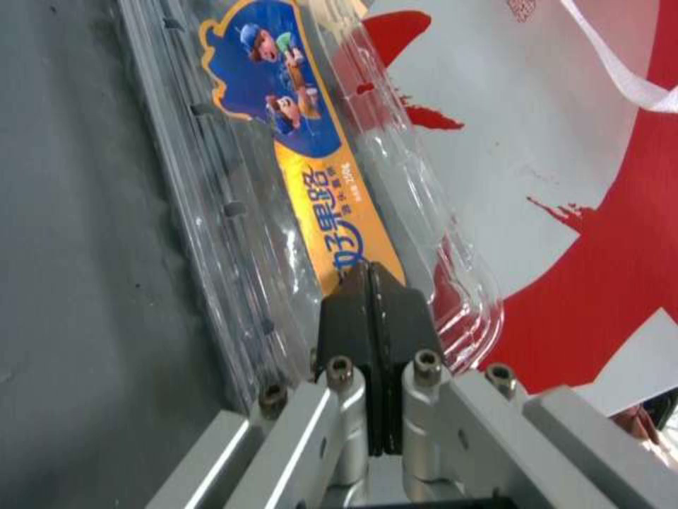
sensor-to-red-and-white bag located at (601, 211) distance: 19.3cm
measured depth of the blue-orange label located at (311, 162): 15.5cm
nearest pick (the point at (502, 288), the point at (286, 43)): The point at (286, 43)
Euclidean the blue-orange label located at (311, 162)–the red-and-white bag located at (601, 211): 16.6cm
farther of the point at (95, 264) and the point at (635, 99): The point at (635, 99)
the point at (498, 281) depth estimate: 22.8cm
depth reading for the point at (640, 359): 18.8cm
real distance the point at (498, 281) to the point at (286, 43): 17.0cm
